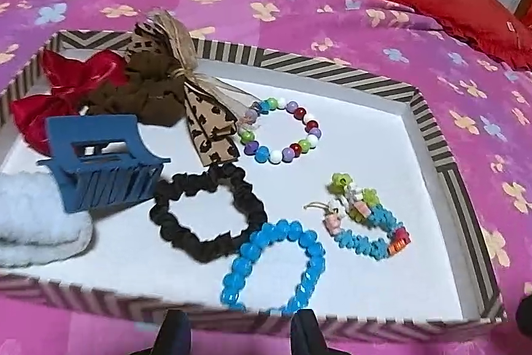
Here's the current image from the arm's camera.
Sliding the red bow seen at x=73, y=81 straight sideways in the image until it meets the black scrunchie, which direction would it travel: left or right?
Answer:
right
If a robot asked for the rightmost of the black scrunchie and the red bow picked the black scrunchie, did it make a mistake?
Answer:
no
A hand reaching in from which edge of the photo is less likely to knock the striped tray seen at x=485, y=305, right or left?
Answer:
left
